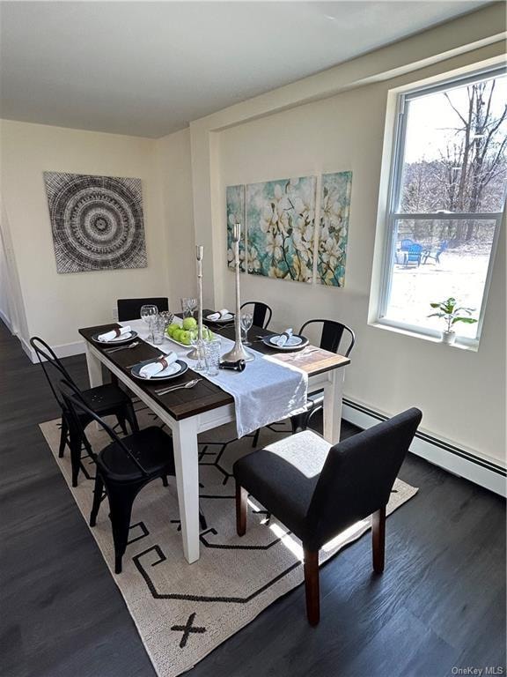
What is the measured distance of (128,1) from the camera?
5.57 ft

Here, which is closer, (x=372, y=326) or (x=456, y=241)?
(x=456, y=241)

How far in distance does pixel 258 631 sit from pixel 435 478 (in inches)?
56.3

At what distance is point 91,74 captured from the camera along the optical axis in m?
2.52

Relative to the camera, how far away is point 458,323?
229 cm

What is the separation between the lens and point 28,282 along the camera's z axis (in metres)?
4.06

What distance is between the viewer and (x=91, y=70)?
246 cm

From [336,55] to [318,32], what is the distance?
357mm

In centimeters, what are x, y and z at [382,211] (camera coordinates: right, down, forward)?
(88, -87, 252)

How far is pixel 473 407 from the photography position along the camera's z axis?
224 cm

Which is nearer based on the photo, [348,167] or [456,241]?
[456,241]

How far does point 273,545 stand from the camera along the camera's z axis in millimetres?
1837

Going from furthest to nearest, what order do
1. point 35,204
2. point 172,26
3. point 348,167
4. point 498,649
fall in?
point 35,204 → point 348,167 → point 172,26 → point 498,649

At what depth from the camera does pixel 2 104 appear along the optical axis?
3.15 m

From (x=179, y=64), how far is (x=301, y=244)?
4.91ft

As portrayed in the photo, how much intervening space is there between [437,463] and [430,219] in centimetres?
156

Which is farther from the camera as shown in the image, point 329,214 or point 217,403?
point 329,214

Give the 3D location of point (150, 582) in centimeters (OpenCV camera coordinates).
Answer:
(-46, 108, 164)

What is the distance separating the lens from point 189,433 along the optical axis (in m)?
1.55

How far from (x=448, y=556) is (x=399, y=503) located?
358 mm

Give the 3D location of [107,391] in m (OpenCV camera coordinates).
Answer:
(-0.95, 0.35, 2.40)

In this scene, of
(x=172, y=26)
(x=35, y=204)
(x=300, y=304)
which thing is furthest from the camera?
(x=35, y=204)

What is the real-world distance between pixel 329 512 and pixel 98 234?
164 inches
